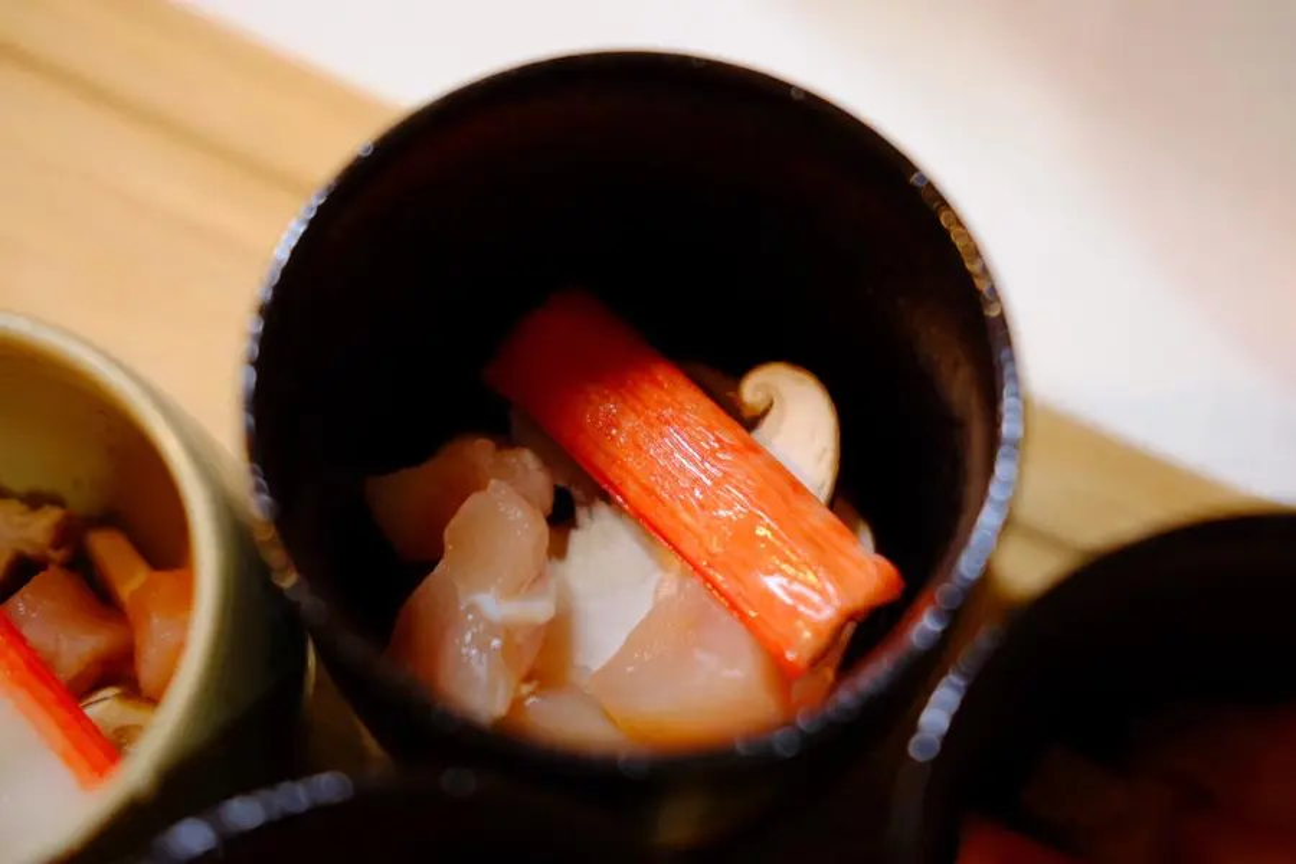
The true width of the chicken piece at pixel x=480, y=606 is 0.6 inches.
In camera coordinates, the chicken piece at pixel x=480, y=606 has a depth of 9.0 inches.
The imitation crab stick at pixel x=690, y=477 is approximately 0.6 inches in width.
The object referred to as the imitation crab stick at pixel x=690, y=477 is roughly 1.9 inches long.
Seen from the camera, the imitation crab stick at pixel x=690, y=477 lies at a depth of 9.4 inches.
